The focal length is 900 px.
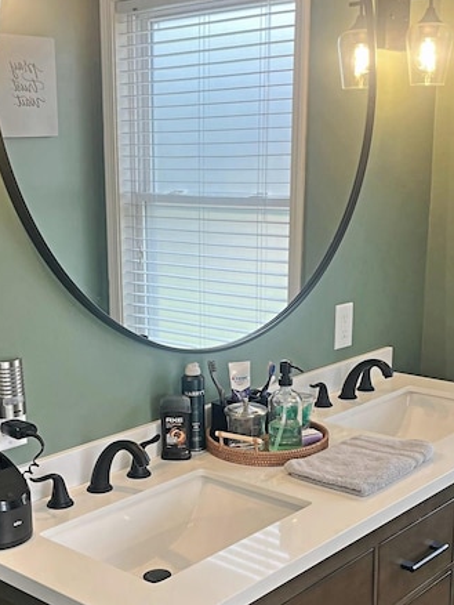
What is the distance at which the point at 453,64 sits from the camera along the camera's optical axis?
276 centimetres

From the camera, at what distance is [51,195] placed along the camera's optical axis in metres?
1.72

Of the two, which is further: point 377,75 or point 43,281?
point 377,75

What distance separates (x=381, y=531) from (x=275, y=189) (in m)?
0.86

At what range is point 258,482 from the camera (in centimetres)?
183

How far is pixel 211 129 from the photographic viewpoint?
200cm

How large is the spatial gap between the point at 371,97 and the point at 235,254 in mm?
709

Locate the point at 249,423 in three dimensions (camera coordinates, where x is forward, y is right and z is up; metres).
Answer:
(2.04, 0.05, -0.28)

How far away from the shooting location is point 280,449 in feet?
6.54

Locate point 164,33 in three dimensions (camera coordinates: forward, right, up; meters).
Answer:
(1.88, -0.13, 0.54)

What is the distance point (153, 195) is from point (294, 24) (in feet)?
1.93

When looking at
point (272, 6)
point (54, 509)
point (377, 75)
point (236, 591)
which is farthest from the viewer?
point (377, 75)

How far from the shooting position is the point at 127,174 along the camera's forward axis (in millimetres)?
1855

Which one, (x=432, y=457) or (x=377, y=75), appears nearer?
(x=432, y=457)

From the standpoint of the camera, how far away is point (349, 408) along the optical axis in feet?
7.86

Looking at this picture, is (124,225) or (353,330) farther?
(353,330)

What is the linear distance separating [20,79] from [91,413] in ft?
2.18

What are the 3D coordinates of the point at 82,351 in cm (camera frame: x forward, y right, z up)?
(183, -29, -10)

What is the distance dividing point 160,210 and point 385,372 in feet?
3.18

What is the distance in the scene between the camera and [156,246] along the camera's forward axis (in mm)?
1917

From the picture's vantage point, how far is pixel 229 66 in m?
2.01

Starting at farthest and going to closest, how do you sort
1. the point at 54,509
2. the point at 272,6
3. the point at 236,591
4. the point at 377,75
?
the point at 377,75, the point at 272,6, the point at 54,509, the point at 236,591

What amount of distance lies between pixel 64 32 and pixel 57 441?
0.78 m
